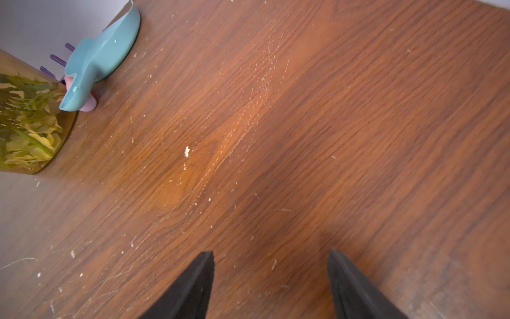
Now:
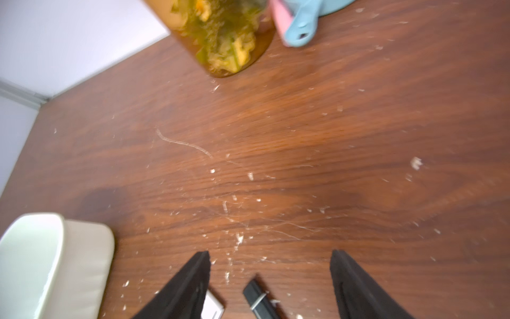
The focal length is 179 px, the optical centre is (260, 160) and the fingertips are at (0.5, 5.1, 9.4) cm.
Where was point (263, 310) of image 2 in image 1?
out of view
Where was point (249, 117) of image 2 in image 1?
[67, 194]
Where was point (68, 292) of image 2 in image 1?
out of view
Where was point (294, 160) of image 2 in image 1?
[106, 211]
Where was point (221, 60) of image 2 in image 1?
[23, 156]
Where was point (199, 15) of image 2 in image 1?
out of view
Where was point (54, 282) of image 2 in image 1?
out of view
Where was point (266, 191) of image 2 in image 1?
[86, 260]
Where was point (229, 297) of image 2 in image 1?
out of view
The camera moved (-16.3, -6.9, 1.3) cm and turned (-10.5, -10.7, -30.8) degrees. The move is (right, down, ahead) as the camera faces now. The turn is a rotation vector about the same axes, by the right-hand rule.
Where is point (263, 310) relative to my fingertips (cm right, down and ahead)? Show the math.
Same point in image 1: out of view, so can't triangulate
Estimated depth: about 16.6 cm
Right of the camera: about 0.2 cm
Down from the camera: about 13.0 cm
Offset = (right, down, depth) - fingertips = (0.2, 13.0, 16.6) - (0.5, 5.1, 9.4) = (-0.3, 7.9, 7.2) cm
Between the fingers? no
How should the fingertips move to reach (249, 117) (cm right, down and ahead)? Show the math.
Same point in image 1: (67, 194)
Lens distortion: small
With the camera's turn undone = (67, 194) rotated by (10.5, 10.7, 30.8) degrees = (139, 78)
Parallax in x = 139 - 249 = -110 px
Pixels from centre = 139 - 260 = -121 px
Depth = (focal length * move right - pixels from centre * move ahead) / parallax = (179 * (-16.3) - (-121) * 1.3) / (-110) = (-2917.7 - (-157.3)) / (-110) = -2760.4 / (-110) = 25.1 cm
Right of the camera: about -1.6 cm
Down from the camera: about -5.5 cm
Offset = (right, down, depth) - fingertips = (-1.6, -5.5, 25.1) - (0.5, 5.1, 9.4) = (-2.1, -10.6, 15.7) cm
Between the fingers? no
